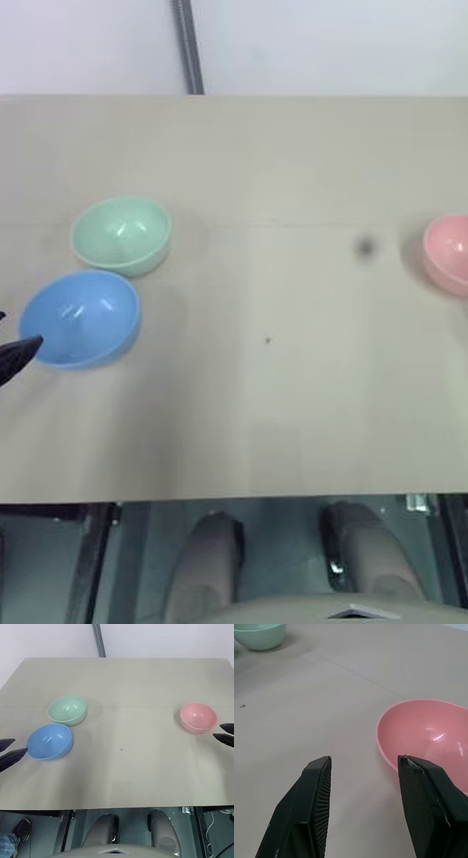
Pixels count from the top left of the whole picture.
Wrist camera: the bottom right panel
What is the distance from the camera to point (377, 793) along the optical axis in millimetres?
223

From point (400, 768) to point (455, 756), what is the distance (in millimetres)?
176

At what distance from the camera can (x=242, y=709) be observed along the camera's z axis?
32.3 cm

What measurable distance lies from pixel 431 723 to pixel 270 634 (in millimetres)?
386

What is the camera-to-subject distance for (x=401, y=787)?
97mm

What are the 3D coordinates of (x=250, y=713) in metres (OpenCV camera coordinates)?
(-0.164, -0.045, 0.317)

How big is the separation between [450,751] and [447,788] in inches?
8.07

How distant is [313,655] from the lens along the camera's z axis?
0.457m

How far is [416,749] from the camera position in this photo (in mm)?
248

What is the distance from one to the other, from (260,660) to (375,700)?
0.935 ft

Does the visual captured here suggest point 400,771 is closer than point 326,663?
Yes

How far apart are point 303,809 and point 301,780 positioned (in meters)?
0.012

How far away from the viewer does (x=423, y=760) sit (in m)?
0.086

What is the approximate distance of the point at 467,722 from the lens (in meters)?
0.241

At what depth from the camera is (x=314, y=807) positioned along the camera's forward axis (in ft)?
0.202

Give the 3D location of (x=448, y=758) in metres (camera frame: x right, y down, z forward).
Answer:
(0.120, 0.022, 0.243)

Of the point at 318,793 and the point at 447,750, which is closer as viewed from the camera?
the point at 318,793

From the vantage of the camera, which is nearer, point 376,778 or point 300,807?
point 300,807

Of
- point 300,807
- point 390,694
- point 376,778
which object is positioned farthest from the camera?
point 390,694

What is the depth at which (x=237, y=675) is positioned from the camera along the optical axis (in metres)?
0.393

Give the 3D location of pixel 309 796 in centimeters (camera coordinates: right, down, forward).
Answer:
(-1.4, 1.8, 6.4)

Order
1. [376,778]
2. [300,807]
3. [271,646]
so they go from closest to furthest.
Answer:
[300,807] → [376,778] → [271,646]

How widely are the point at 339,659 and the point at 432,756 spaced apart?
31.1 cm
